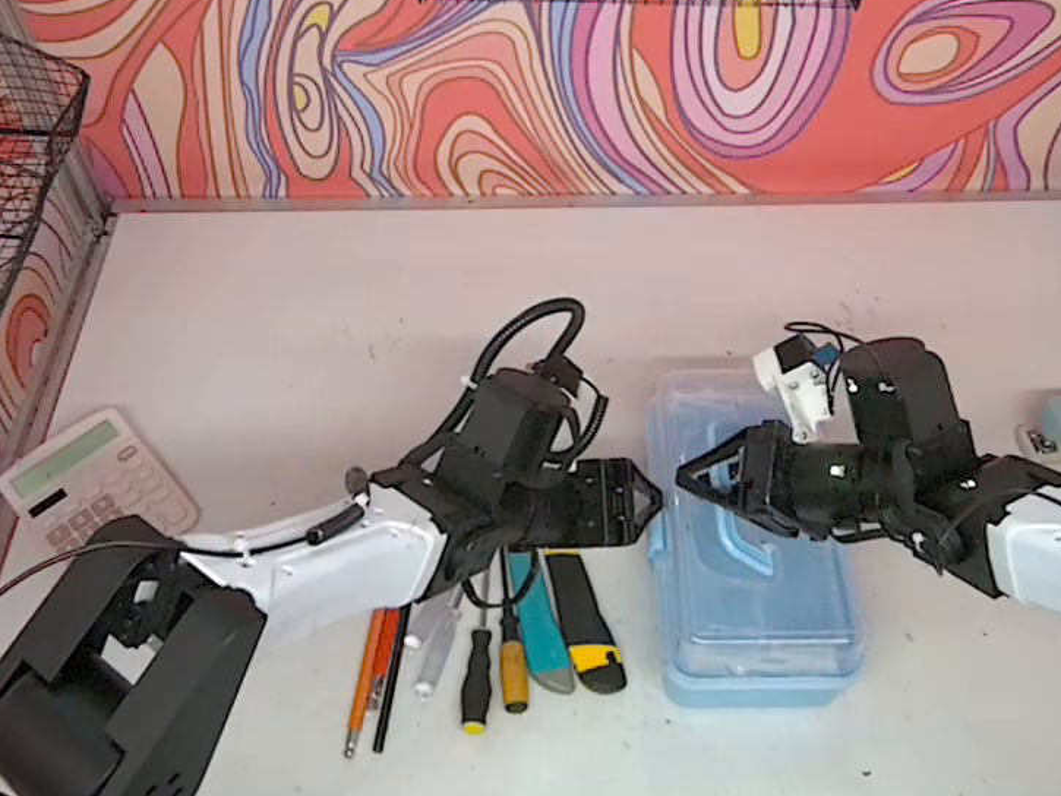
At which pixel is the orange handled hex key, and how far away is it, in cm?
(370, 656), 89.0 cm
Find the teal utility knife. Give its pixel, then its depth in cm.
(548, 651), 89.8 cm
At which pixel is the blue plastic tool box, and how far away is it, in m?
(752, 613), 0.833 m
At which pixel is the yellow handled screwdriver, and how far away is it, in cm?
(515, 665), 87.7 cm
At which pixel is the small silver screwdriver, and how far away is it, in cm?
(426, 625), 91.2 cm
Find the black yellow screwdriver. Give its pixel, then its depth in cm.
(474, 708), 84.8 cm
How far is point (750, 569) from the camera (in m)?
0.813
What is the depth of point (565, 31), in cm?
111.7
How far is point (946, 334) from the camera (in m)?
1.127
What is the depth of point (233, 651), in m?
0.470
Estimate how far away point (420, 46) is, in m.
1.130
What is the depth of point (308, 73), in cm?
115.2
